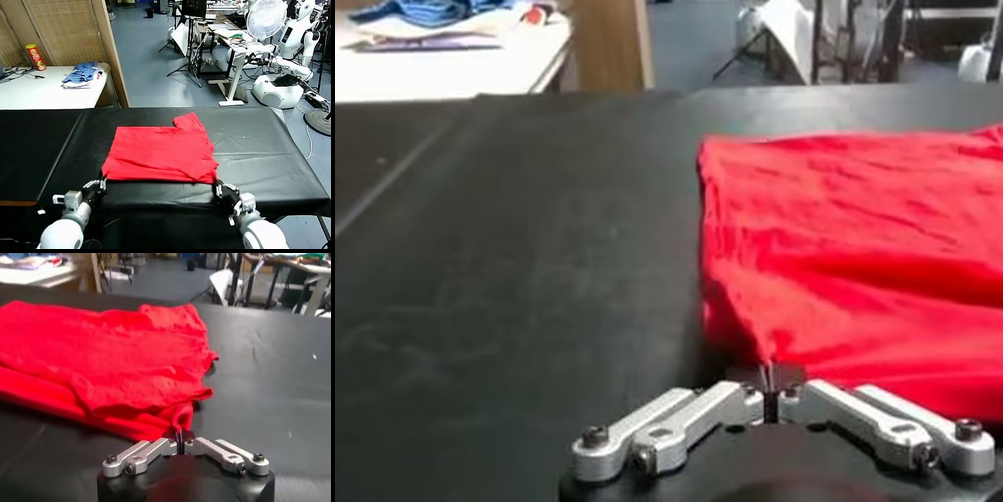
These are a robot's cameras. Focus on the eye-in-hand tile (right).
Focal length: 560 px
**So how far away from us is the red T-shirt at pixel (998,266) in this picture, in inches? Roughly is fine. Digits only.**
11

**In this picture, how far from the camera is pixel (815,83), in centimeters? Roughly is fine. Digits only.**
317

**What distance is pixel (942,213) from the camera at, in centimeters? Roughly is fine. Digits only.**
34

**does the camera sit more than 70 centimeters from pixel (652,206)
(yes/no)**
no

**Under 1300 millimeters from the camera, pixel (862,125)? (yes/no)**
yes

